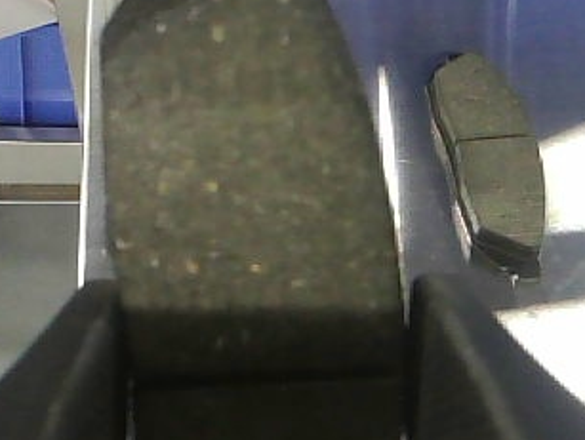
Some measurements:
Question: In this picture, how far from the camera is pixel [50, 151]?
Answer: approx. 38.9in

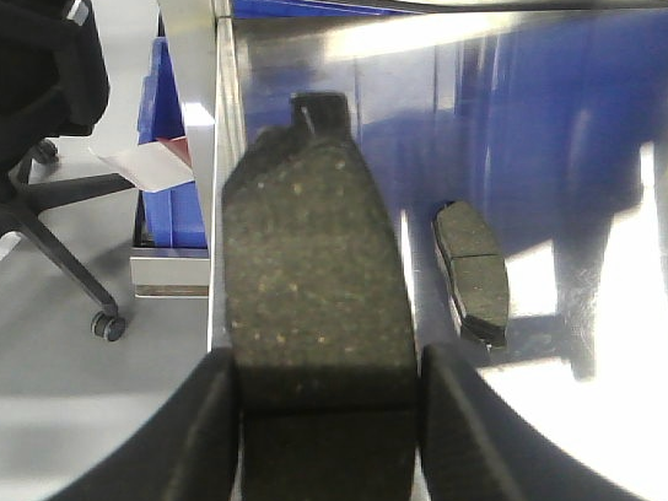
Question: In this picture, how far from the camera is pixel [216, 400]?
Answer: approx. 3.9in

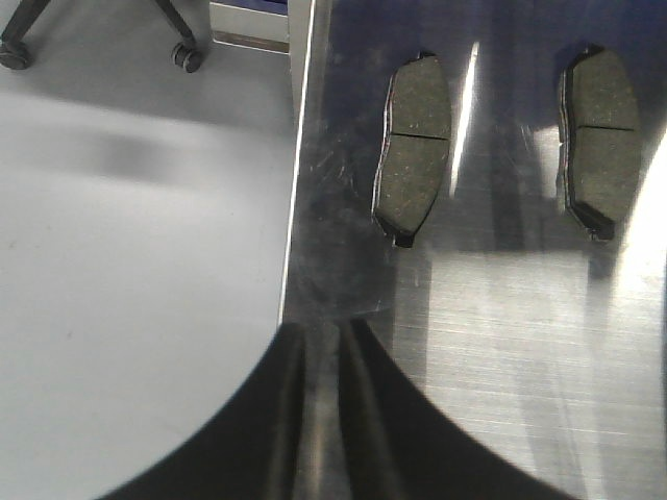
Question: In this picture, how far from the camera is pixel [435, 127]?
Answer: approx. 11.0in

